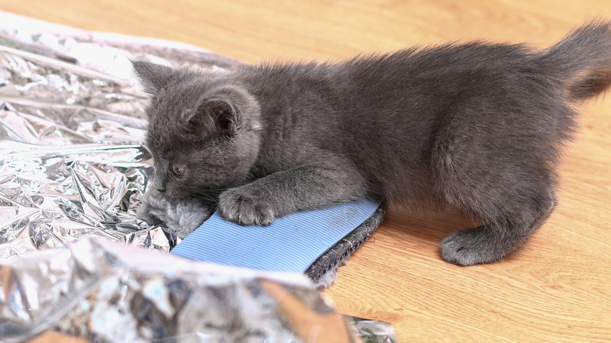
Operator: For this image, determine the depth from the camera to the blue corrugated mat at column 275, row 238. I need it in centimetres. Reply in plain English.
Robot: The camera is separated from the blue corrugated mat at column 275, row 238 by 48.3 centimetres.
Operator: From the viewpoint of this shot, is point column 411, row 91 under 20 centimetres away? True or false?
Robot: false
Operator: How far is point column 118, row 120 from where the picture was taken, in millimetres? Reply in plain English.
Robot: Seen from the camera, point column 118, row 120 lies at a depth of 601 millimetres.
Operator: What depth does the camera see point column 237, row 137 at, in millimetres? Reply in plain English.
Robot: The camera sees point column 237, row 137 at a depth of 492 millimetres.
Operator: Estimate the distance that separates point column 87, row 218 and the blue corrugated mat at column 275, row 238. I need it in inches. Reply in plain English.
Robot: The 3D distance between point column 87, row 218 and the blue corrugated mat at column 275, row 238 comes to 4.5 inches.
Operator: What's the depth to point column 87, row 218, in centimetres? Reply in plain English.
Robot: Measured from the camera, point column 87, row 218 is 50.7 centimetres away.
